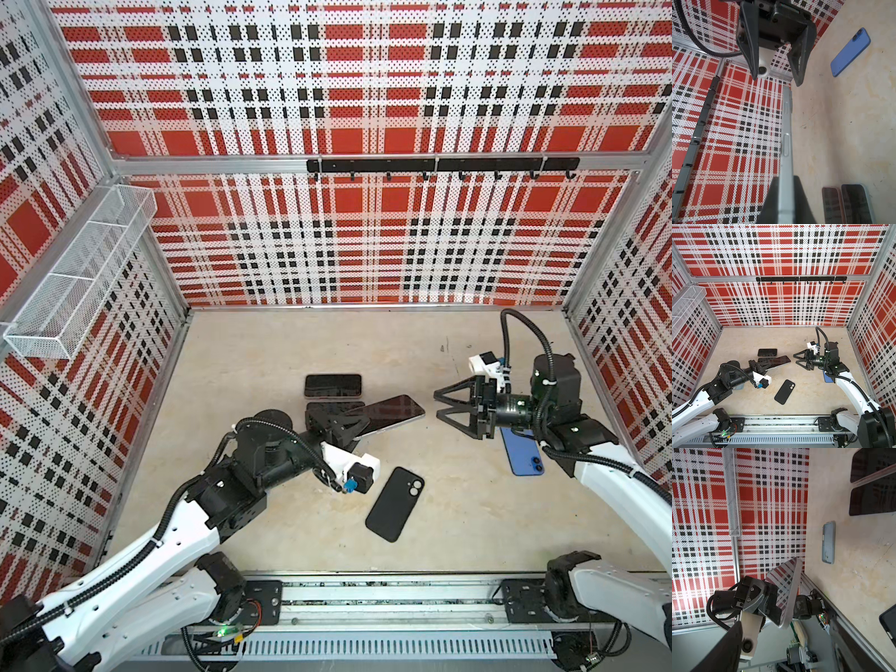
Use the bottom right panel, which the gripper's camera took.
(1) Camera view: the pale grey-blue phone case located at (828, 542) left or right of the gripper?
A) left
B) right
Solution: B
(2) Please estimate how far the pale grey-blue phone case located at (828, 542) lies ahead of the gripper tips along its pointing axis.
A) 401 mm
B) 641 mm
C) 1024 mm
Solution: A
